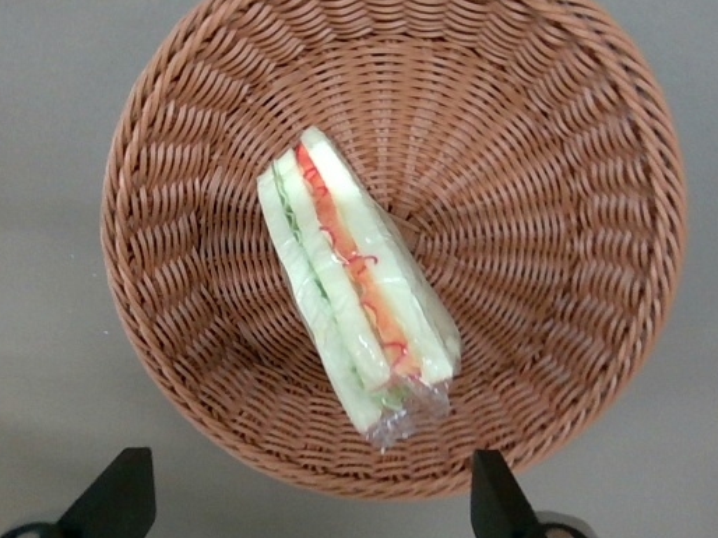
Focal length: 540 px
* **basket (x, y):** column 534, row 151
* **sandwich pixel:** column 355, row 284
